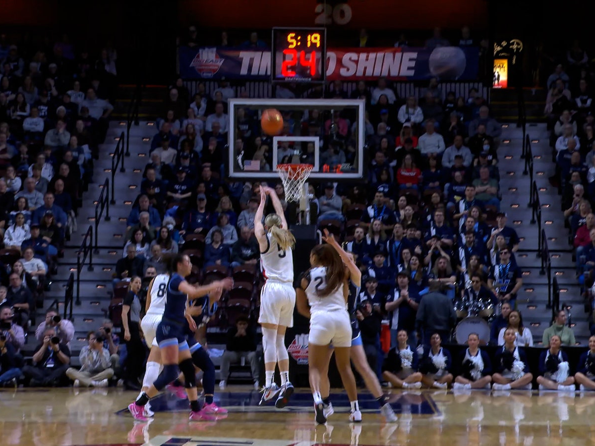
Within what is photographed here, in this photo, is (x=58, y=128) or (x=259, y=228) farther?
(x=58, y=128)

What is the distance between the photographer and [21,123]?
2177cm

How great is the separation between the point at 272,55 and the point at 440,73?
8.09 metres

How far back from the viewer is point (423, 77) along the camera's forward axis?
23026 millimetres

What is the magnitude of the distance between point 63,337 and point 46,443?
7.10 m

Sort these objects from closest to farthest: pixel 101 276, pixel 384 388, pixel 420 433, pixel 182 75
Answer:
pixel 420 433 → pixel 384 388 → pixel 101 276 → pixel 182 75

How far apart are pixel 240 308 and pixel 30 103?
867 centimetres

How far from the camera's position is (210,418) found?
35.8 feet

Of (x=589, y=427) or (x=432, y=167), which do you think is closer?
(x=589, y=427)

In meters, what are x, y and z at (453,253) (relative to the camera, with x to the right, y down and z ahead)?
(2.90, 0.57, 17.65)

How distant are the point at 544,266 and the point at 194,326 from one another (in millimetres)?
9692

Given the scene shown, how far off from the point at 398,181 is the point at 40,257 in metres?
7.35

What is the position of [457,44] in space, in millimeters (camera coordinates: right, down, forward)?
(4203, -4686, 24912)

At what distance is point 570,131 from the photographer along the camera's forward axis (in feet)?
68.5

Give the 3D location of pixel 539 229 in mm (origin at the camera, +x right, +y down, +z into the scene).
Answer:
(4905, 135, 19164)

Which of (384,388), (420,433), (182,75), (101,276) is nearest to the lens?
(420,433)

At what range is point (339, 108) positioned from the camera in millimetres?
14444

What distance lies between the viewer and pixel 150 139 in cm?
2271

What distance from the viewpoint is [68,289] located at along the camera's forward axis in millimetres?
17533

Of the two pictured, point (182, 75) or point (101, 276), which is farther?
point (182, 75)

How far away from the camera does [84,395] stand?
46.4 ft

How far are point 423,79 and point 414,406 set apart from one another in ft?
40.1

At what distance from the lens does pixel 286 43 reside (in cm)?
1594
